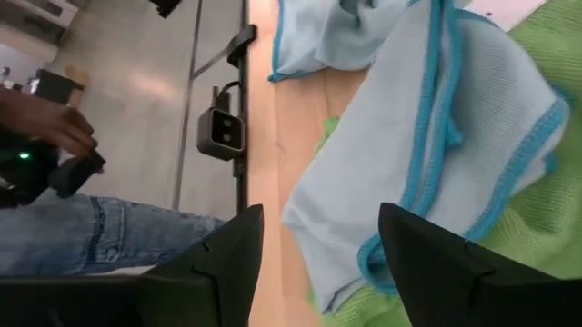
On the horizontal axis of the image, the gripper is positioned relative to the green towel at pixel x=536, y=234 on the left.
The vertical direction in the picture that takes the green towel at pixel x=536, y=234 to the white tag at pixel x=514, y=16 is up.
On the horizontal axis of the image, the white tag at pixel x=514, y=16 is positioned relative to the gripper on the right.
